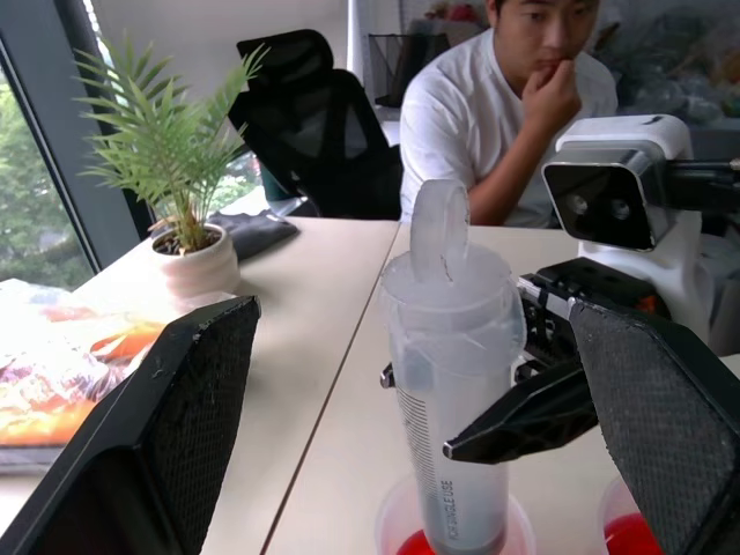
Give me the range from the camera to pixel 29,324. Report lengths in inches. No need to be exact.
15 in
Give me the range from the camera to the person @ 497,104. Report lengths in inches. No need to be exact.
33 in
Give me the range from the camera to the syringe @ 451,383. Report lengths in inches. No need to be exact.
5 in
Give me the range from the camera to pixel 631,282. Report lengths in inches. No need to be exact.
7 in
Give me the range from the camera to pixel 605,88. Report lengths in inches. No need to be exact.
35 in
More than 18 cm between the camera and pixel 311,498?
yes
